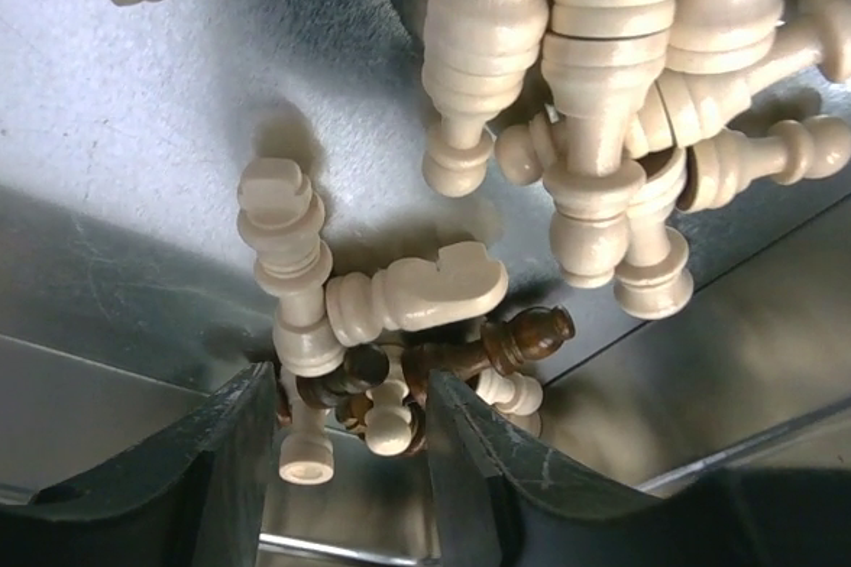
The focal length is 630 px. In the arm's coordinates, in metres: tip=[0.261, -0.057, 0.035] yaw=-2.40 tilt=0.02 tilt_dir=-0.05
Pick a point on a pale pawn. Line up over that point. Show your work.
Pale pawn: at (803, 152)
Going straight down, the gripper lands at: (345, 377)
Error right in the image ≈ 0.078 m
Error up in the image ≈ 0.063 m
Image right, in the arm's axes = (cos(yaw), sin(yaw)) = (cos(-2.40), sin(-2.40)) = (-0.737, -0.675)
Image up, in the arm's axes = (-sin(yaw), cos(yaw)) = (0.675, -0.737)
Move = error right * image right + error up * image up = 0.078 * (-0.737, -0.675) + 0.063 * (0.675, -0.737) = (-0.015, -0.099) m
New position = tip + move = (0.261, -0.057) + (-0.015, -0.099) = (0.246, -0.156) m
Distance to move = sqrt((-0.015)^2 + (-0.099)^2) = 0.100 m
Lined up before the move (within 0.02 m)? 0.100 >= 0.02, so no
